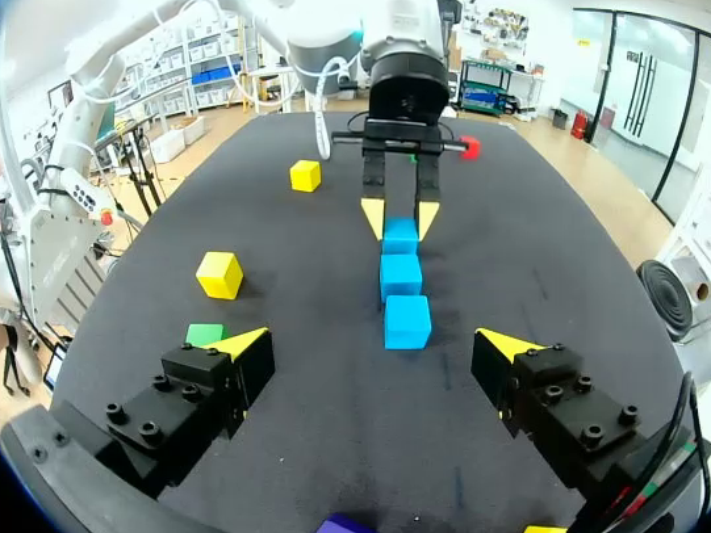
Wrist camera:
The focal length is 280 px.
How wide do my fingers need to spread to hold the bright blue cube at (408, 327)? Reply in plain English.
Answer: My estimate is 3.0 centimeters.
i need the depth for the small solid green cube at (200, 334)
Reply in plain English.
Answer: 15.5 centimeters from the camera.
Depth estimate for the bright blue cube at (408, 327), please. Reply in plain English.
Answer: Estimated at 18.0 centimeters.
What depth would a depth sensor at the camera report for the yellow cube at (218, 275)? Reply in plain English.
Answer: The depth is 19.9 centimeters.
